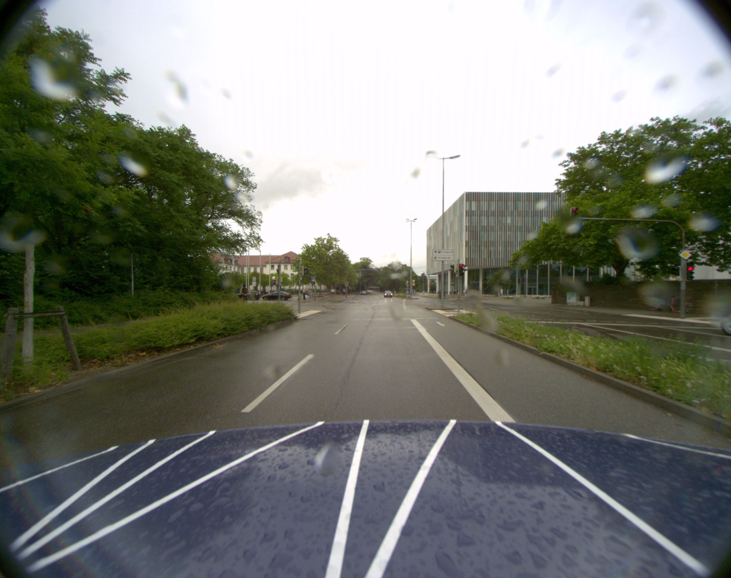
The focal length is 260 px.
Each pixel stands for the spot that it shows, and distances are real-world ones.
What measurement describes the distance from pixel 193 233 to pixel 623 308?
35426 mm

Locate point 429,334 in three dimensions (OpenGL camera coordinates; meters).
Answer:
(2.35, -1.59, -9.68)

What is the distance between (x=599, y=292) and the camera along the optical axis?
24.4 m

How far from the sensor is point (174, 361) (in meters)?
5.92

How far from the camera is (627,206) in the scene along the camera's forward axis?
18250 mm

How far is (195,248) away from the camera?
1728 centimetres

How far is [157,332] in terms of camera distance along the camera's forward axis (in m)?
6.46

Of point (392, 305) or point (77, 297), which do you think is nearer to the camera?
point (77, 297)

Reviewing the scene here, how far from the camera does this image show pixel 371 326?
11967 millimetres

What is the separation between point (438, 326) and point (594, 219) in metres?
17.5

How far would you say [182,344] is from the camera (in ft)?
21.2

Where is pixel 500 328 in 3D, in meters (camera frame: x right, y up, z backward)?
(4.85, -1.31, -9.33)

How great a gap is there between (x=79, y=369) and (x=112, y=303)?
8.93m

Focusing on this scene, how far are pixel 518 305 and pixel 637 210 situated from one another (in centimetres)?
1501

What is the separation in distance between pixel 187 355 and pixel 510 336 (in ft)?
29.9

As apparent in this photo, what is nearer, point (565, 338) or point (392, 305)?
point (565, 338)

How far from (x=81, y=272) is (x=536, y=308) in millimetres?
32822

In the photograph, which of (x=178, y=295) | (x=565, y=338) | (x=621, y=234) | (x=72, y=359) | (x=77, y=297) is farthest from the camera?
(x=621, y=234)

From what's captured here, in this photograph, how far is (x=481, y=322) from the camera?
1117 cm

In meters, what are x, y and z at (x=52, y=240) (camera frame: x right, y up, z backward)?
(-16.07, 2.61, -13.14)

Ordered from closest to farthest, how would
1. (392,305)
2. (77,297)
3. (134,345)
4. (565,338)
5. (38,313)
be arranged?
(134,345)
(565,338)
(38,313)
(77,297)
(392,305)

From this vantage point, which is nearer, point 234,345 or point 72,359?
point 72,359

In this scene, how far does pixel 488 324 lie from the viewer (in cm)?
989
